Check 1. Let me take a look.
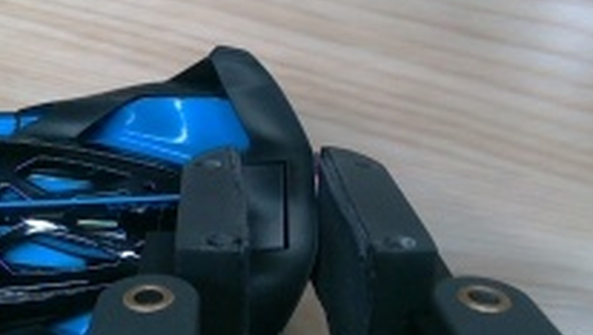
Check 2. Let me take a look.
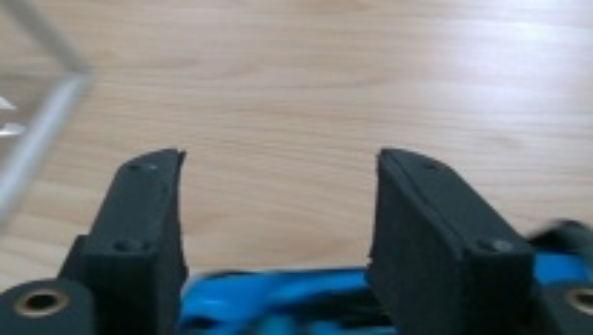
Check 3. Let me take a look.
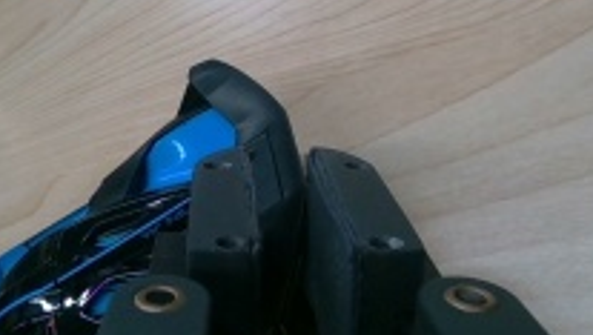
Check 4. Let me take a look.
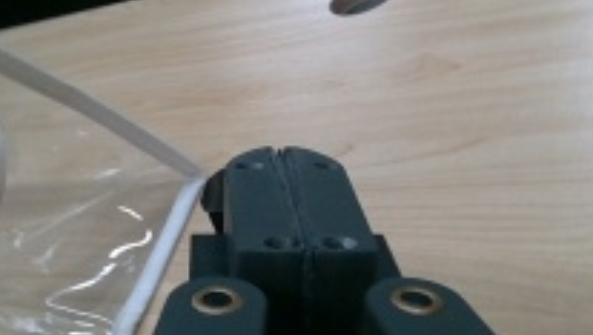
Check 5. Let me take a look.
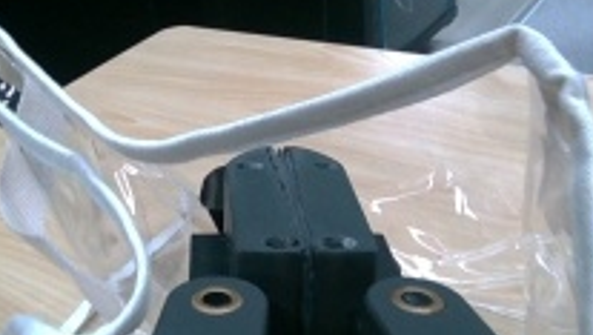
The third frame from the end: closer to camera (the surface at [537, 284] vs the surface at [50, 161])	The surface at [537, 284].
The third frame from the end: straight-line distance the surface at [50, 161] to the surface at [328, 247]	6.7 in.
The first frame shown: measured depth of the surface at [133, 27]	7.0 in.
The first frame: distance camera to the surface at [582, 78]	6.2 in.
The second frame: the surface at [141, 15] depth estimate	14.0 in.
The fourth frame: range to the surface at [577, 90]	12.0 in.
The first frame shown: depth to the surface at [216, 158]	3.8 in.
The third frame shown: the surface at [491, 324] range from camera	2.7 in.
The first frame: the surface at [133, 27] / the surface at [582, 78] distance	4.7 in.
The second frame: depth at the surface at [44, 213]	9.9 in.
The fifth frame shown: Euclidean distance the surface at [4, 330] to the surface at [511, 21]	82.8 in.
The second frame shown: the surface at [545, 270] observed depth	7.1 in.
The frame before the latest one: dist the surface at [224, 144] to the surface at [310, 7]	5.9 in.
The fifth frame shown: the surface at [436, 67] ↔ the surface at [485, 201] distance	10.2 in.
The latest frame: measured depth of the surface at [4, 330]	12.7 in.
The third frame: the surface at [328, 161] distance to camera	3.9 in.
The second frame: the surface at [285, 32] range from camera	13.0 in.
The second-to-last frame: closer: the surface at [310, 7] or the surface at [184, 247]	The surface at [184, 247].
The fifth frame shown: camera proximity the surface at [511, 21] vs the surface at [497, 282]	The surface at [497, 282].
